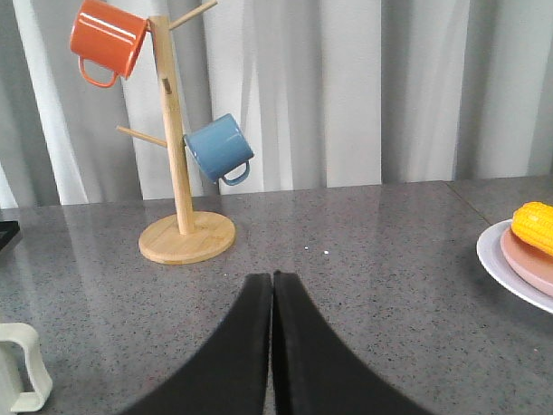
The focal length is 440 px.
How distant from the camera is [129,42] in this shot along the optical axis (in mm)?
486

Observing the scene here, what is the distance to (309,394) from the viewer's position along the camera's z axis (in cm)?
6.4

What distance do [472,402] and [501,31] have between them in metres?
0.571

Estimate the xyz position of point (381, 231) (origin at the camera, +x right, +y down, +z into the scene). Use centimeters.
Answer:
(14.6, 3.3, 62.4)

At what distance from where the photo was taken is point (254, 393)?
2.53 inches

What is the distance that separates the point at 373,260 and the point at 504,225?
162 millimetres

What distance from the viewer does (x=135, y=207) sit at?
0.729 meters

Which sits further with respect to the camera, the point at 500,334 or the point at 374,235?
the point at 374,235

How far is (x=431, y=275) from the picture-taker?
525 mm

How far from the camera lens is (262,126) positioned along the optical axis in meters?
0.714

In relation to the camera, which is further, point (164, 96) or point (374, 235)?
point (374, 235)

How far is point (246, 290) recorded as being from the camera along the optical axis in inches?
4.00

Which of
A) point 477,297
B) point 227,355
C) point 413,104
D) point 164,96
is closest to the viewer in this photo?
point 227,355

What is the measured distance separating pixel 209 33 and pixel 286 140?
205 millimetres

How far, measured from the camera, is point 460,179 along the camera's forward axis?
0.808m

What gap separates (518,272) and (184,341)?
0.343 m

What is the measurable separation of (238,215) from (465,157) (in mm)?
421

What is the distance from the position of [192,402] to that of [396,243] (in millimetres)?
560

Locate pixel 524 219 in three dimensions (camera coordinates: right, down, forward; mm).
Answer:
(272, 13, 498)

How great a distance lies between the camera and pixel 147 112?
695mm

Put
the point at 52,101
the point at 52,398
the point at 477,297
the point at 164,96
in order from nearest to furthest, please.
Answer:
the point at 52,398 < the point at 477,297 < the point at 164,96 < the point at 52,101

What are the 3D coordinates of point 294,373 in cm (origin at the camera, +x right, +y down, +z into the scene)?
(0.3, 2.6, 7.1)

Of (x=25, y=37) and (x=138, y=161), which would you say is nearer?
(x=25, y=37)
